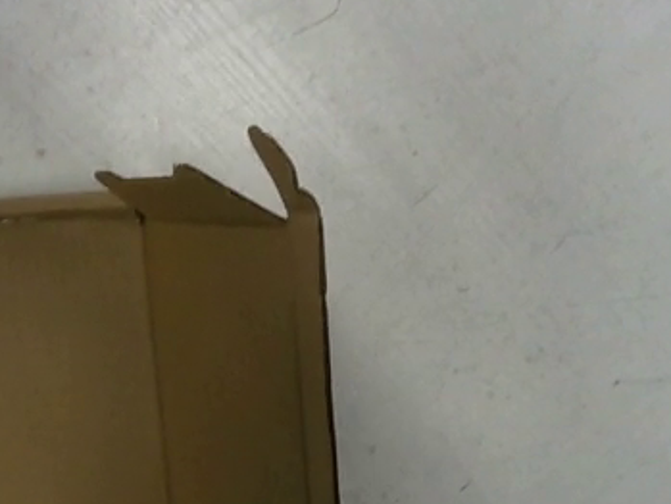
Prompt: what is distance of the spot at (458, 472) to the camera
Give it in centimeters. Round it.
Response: The camera is 27 centimeters from the spot at (458, 472).

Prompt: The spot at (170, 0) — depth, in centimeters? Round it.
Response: Estimated at 23 centimeters.

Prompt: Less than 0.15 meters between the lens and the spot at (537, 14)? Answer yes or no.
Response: No.

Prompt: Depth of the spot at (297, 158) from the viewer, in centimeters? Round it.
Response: 25 centimeters, roughly.

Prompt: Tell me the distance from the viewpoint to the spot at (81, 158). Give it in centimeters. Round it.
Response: Looks like 23 centimeters.

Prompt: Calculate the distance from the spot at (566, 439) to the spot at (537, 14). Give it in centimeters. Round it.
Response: I'd say 15 centimeters.

